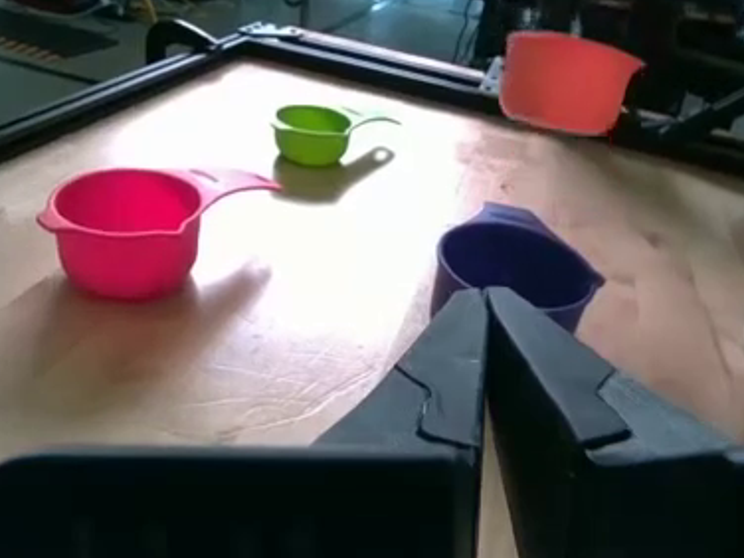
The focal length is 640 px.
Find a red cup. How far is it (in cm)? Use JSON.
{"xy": [123, 214], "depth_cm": 36.4}
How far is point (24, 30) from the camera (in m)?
3.598
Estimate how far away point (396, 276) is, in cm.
41.9
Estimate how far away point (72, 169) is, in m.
0.468
